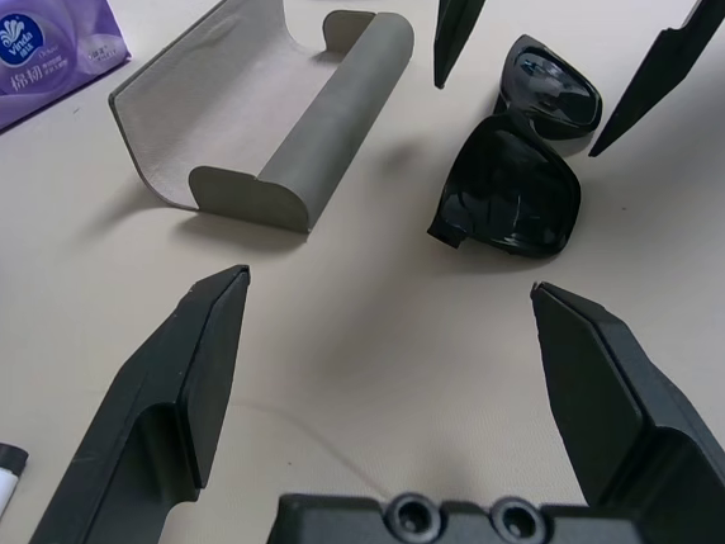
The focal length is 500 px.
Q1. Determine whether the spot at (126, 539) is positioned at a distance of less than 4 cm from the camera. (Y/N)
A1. N.

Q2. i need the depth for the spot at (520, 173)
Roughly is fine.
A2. 21 cm.

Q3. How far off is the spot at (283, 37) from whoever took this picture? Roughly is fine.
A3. 32 cm.

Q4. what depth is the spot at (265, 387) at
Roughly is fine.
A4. 17 cm.

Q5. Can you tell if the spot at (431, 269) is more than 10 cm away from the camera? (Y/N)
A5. Y.

